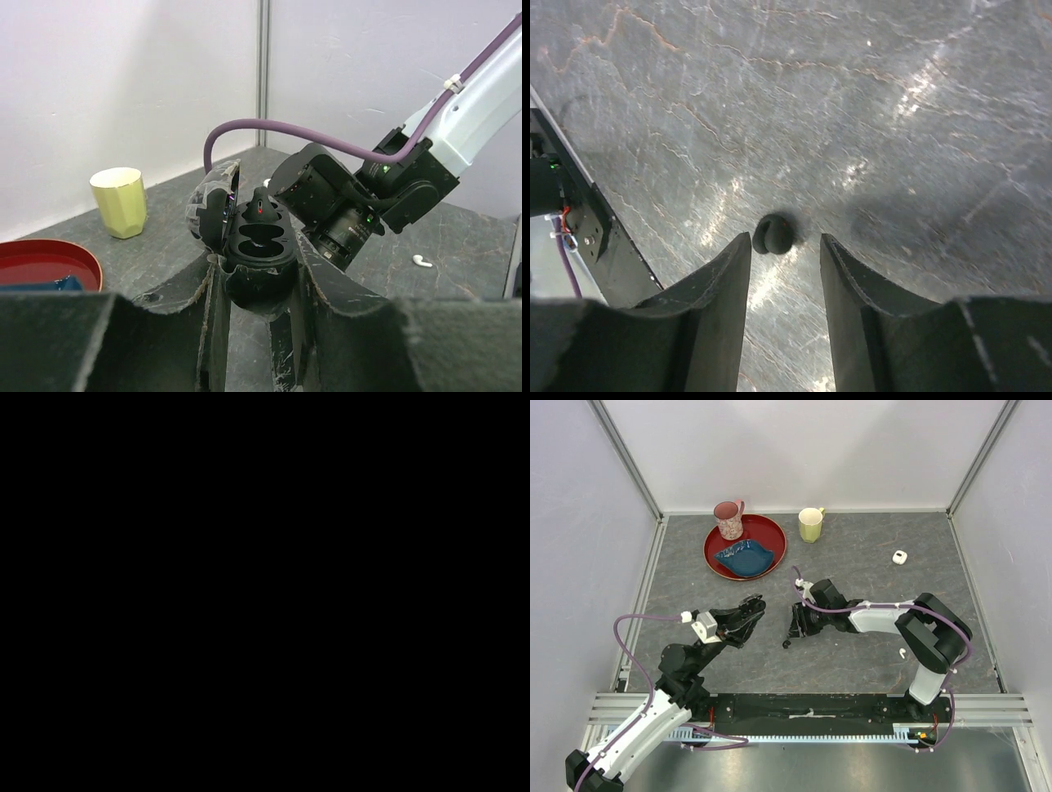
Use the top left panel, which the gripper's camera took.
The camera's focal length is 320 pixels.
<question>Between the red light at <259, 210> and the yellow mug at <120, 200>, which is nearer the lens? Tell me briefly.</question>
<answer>Closer: the red light</answer>
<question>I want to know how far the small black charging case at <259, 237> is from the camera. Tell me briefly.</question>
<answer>I'd say 125 millimeters.</answer>
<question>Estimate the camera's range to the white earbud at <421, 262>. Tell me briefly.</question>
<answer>Estimated at 538 millimeters.</answer>
